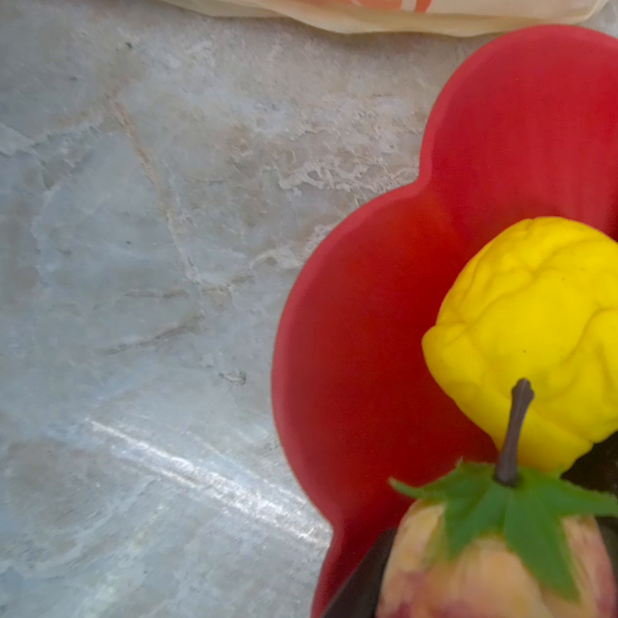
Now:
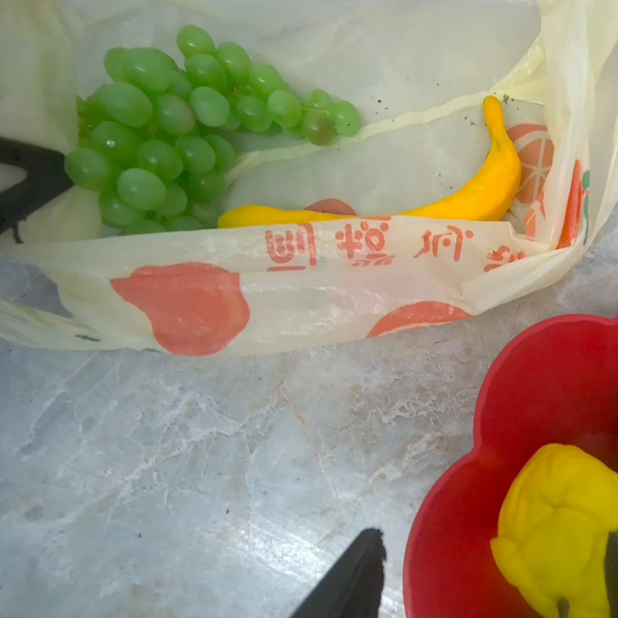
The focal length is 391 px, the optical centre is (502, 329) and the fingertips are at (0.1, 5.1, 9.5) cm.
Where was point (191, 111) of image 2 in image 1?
out of view
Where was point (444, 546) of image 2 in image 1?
[351, 325]
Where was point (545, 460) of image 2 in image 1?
[522, 225]
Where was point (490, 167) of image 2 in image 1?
out of view
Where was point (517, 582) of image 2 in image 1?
[458, 379]
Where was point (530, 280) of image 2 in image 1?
out of view
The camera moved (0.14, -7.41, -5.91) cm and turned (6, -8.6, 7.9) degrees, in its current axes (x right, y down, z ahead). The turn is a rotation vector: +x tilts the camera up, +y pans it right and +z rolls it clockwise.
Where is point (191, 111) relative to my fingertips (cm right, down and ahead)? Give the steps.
Match in image 1: out of view, so can't triangulate
Estimated depth ≈ 21.3 cm
Right of the camera ≈ -17.0 cm
Down from the camera ≈ -11.1 cm
Offset = (right, down, depth) - fingertips = (-17.0, -11.1, 21.3) - (0.1, 5.1, 9.5) = (-17.1, -16.2, 11.8) cm
Between the fingers? no
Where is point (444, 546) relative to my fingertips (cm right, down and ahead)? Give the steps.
Match in image 1: (351, 325)
Lens distortion: small, but non-square pixels can throw off triangulation
Estimated depth ≈ 17.3 cm
Right of the camera ≈ -2.6 cm
Down from the camera ≈ 9.0 cm
Offset = (right, down, depth) - fingertips = (-2.6, 9.0, 17.3) - (0.1, 5.1, 9.5) = (-2.7, 3.9, 7.8) cm
Between the fingers? no
